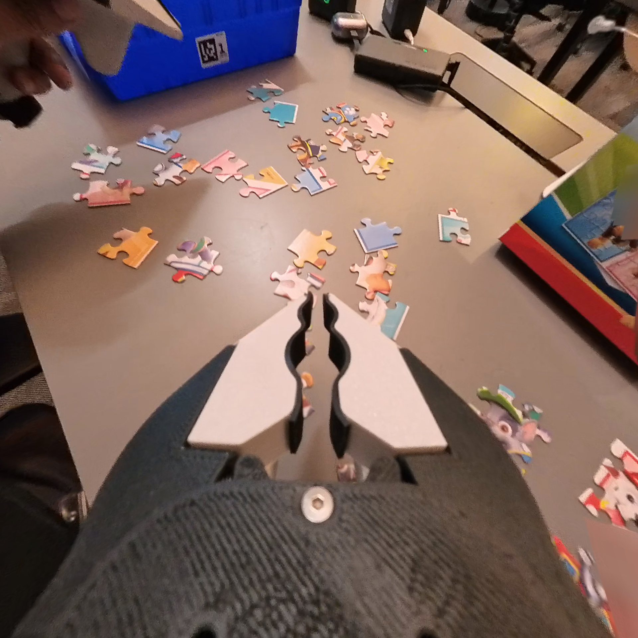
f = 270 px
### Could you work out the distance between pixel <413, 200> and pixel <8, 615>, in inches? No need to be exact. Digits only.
18

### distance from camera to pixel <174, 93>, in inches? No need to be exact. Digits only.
14

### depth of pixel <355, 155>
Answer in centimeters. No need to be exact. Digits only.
33

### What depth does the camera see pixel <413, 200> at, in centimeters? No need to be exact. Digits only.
31

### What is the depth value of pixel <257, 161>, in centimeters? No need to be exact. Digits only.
31

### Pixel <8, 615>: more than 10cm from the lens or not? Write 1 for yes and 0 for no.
1

